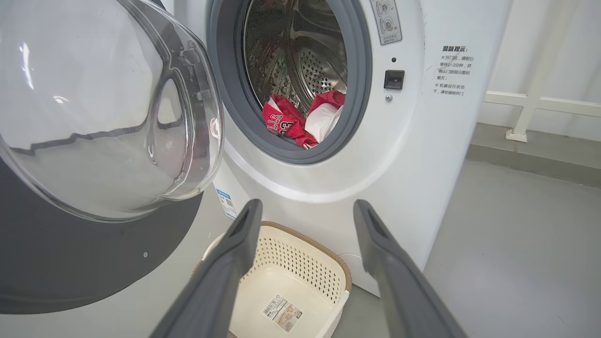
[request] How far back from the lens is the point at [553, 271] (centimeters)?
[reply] I'd say 54.4 centimeters.
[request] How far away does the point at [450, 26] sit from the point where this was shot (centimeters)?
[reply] I'd say 21.2 centimeters.
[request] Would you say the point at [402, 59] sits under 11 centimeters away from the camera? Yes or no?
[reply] no
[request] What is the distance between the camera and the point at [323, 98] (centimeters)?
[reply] Roughly 48.0 centimeters from the viewpoint.
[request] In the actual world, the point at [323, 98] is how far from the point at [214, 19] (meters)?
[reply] Best guess: 0.243 meters.
